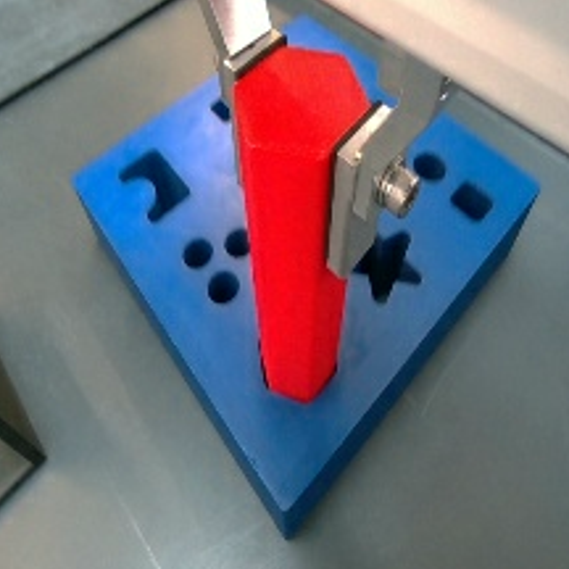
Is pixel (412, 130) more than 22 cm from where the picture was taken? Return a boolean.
False
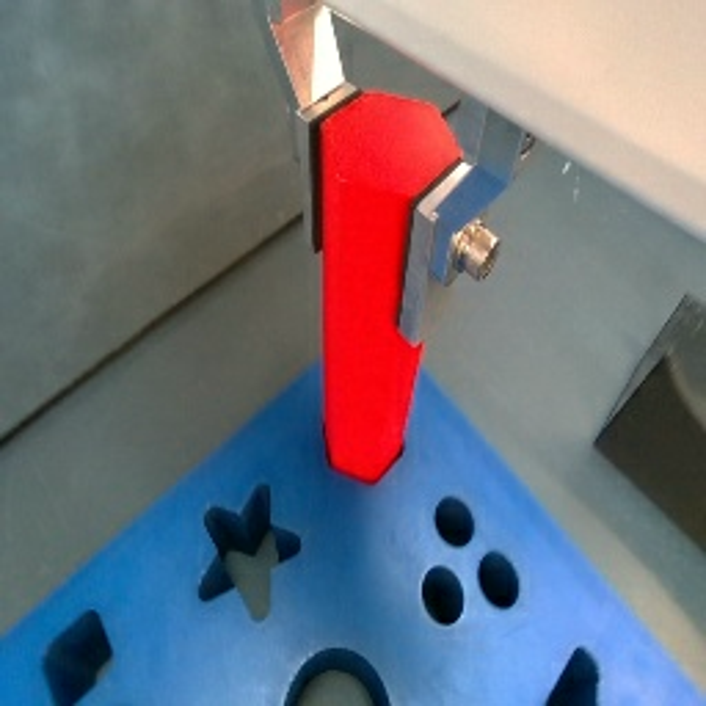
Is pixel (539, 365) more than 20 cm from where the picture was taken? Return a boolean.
True
